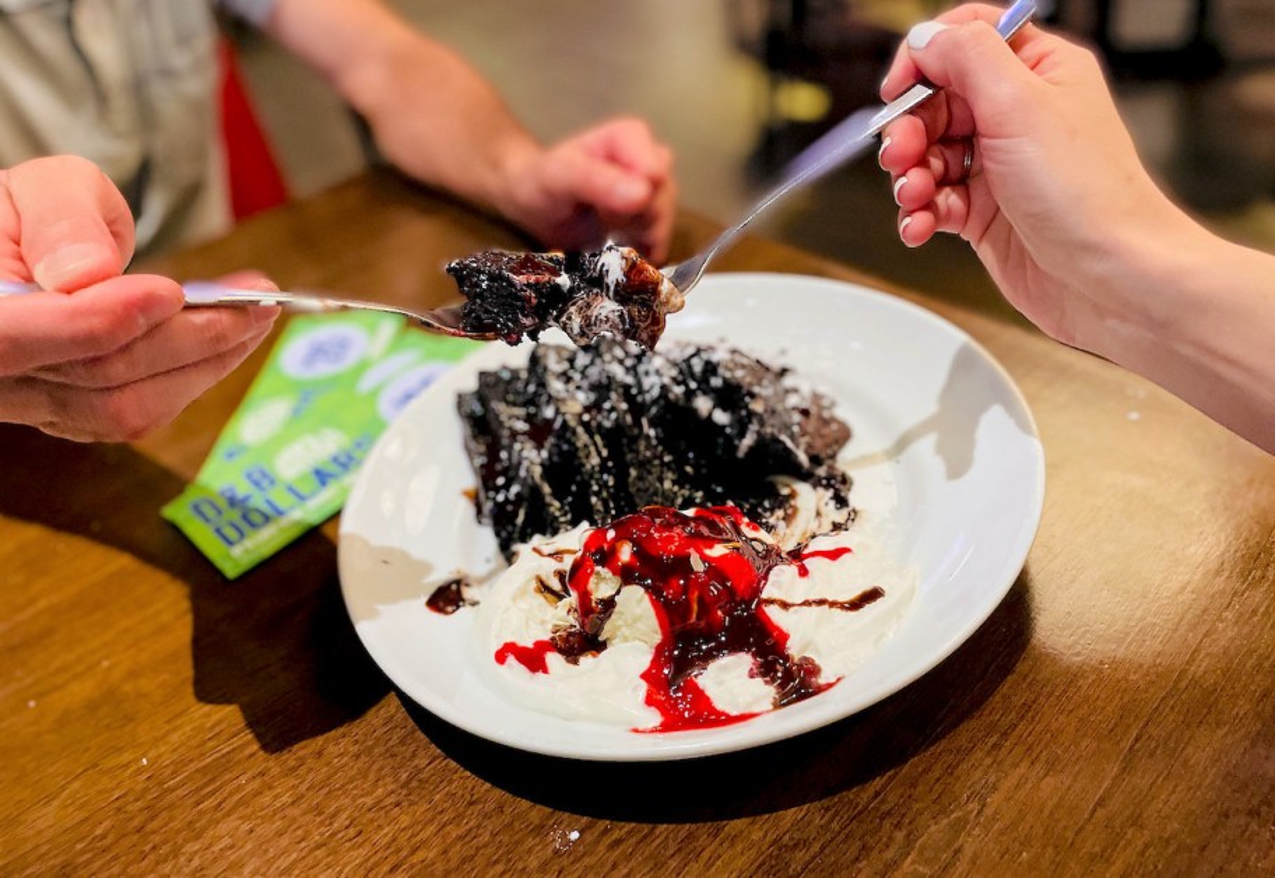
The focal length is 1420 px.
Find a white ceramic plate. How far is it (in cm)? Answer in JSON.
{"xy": [894, 448], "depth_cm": 53.1}
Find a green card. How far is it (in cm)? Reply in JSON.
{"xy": [306, 432], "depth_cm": 60.1}
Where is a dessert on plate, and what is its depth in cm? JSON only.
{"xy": [668, 537], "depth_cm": 47.2}
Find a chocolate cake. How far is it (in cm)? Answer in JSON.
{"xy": [643, 436], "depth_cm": 54.1}
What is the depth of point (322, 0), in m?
0.785
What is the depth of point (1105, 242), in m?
0.458
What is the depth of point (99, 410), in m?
0.476
